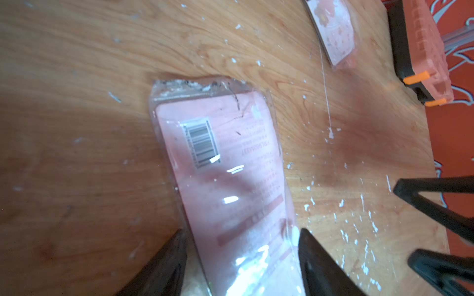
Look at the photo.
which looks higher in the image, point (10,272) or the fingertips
The fingertips.
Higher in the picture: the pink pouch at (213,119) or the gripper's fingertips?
The pink pouch at (213,119).
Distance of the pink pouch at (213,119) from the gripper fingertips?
About 68mm.
